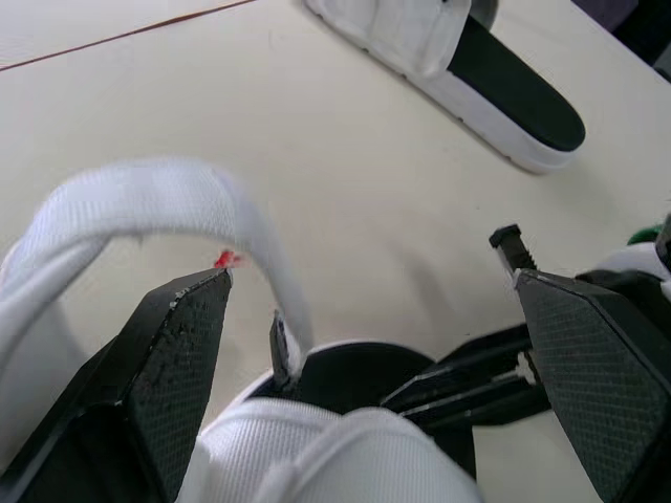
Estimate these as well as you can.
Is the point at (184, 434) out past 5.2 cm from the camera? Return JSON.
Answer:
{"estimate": true}
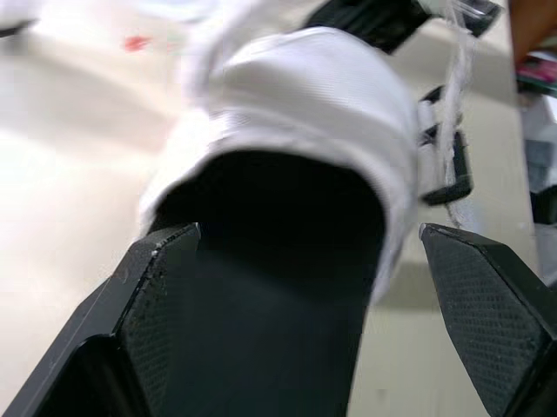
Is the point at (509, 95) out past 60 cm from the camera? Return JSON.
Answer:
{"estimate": false}
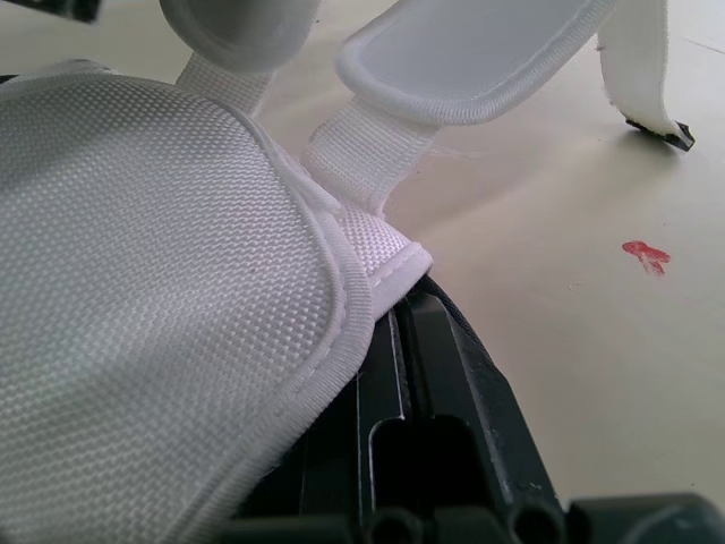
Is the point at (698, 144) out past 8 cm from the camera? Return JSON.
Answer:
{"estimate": true}
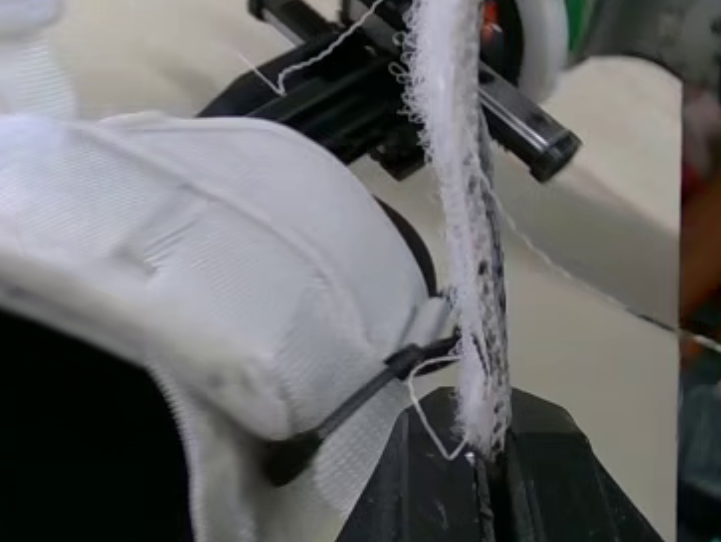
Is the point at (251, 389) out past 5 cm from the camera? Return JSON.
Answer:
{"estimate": true}
